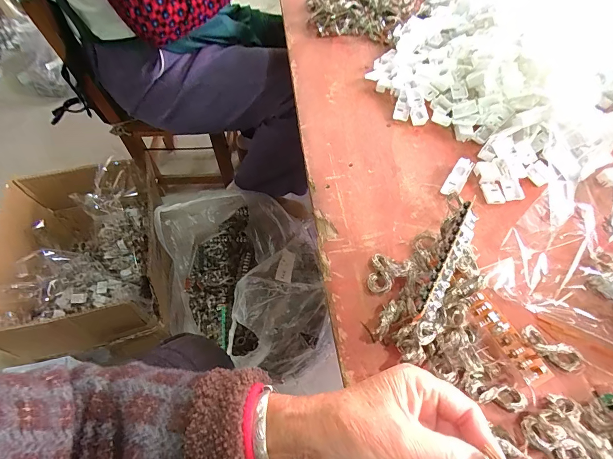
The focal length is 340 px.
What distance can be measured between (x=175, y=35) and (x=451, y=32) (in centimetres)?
50.2

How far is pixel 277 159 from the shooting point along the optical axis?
89.0cm

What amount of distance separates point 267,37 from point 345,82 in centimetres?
48.9

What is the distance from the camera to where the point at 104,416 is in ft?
0.801

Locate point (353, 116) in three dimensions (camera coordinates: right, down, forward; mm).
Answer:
(66, -162, 505)

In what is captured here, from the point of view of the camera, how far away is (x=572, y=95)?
1.508 ft

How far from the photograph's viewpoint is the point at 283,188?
3.199 feet

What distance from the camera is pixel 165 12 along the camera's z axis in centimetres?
58.2

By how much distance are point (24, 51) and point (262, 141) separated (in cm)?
143.5

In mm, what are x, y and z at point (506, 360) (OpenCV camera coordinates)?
(163, 109, 283)

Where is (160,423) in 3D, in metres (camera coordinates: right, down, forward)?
(-0.106, 0.141, 0.235)

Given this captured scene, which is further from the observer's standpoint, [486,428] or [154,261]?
[154,261]

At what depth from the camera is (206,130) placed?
926 mm

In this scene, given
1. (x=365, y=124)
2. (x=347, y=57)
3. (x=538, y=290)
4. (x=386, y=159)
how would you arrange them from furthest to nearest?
(x=347, y=57)
(x=365, y=124)
(x=386, y=159)
(x=538, y=290)

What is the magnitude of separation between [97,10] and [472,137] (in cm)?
63.3

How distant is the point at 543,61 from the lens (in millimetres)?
479

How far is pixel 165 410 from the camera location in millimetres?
242

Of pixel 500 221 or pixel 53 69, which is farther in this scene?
pixel 53 69

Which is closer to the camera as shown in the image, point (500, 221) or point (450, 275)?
point (450, 275)

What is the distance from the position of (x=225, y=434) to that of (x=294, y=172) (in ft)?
2.501

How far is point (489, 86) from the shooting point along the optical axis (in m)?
0.473

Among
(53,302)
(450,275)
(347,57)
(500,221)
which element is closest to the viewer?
(450,275)

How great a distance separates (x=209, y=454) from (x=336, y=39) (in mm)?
668
